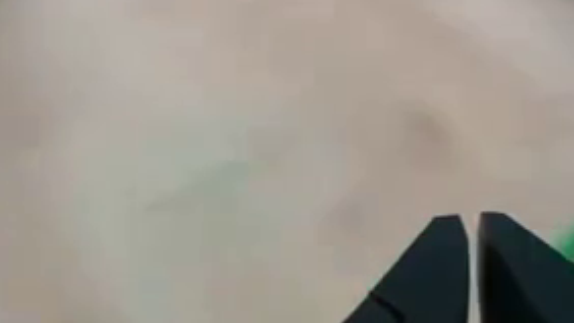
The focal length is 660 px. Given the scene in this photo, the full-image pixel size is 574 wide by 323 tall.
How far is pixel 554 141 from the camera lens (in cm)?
28.6

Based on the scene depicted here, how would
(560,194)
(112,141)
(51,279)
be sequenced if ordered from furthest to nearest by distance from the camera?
1. (112,141)
2. (51,279)
3. (560,194)

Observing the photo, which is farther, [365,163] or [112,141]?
[112,141]

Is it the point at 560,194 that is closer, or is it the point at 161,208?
the point at 560,194

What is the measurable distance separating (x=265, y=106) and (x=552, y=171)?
154mm

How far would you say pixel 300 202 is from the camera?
31.8 centimetres

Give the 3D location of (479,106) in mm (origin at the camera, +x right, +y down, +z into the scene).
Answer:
(94, -27, 310)

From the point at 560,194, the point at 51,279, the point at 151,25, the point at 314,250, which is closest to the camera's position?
the point at 560,194

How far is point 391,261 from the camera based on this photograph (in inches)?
11.24

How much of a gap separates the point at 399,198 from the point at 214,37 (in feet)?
0.54

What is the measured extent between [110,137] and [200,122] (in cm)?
5.3

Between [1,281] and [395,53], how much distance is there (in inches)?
9.00

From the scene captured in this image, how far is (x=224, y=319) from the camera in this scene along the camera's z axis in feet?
0.98

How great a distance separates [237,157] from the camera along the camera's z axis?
0.35 meters

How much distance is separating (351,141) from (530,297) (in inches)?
10.08

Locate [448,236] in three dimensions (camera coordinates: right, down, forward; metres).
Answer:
(0.023, 0.011, 0.092)

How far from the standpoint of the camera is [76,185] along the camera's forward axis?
373 mm

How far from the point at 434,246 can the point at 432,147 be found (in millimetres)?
225

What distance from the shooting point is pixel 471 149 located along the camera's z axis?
0.30m

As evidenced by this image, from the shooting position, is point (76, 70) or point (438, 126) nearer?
point (438, 126)

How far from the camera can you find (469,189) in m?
0.29

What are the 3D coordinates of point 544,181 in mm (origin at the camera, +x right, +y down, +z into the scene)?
(114, 9, 278)

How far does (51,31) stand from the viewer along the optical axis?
0.45 metres
